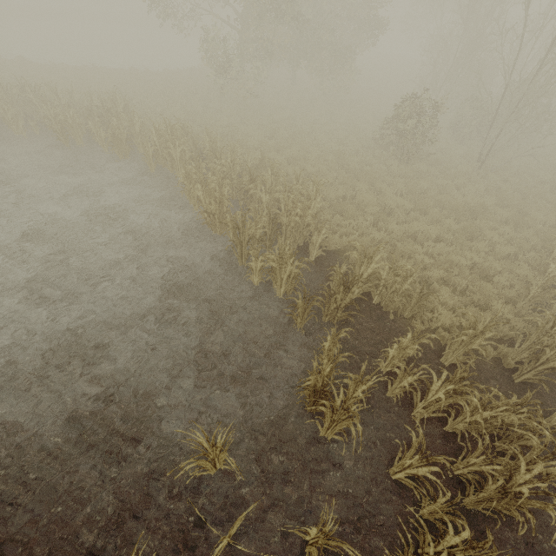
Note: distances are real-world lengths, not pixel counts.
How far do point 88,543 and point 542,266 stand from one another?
13110mm

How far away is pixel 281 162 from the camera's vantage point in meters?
12.7

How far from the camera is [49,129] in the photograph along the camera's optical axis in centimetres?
1302

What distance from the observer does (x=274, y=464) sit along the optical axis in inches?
196

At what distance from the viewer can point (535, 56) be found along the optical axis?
21.8 meters

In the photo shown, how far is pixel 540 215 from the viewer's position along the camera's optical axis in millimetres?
11758

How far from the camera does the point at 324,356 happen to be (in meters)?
6.21

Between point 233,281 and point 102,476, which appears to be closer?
point 102,476

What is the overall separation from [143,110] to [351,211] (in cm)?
1429

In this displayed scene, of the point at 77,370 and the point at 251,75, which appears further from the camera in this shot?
the point at 251,75

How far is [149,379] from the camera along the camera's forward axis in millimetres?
5848

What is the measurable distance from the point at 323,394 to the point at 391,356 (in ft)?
6.13

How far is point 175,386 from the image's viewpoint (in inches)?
228

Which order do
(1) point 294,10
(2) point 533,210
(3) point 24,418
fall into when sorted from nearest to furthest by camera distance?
(3) point 24,418, (2) point 533,210, (1) point 294,10

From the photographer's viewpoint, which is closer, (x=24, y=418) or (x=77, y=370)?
(x=24, y=418)

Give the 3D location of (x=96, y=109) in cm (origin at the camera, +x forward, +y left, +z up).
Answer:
(1348, 878, 815)

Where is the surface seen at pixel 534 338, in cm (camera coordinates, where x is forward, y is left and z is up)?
(632, -583, -137)

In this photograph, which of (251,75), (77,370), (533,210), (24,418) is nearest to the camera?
(24,418)

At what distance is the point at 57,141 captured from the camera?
1329cm

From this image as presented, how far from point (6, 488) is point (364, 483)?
5.86 m

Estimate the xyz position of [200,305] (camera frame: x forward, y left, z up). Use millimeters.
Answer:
(7312, 2045, -720)

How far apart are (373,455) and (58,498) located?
533 centimetres
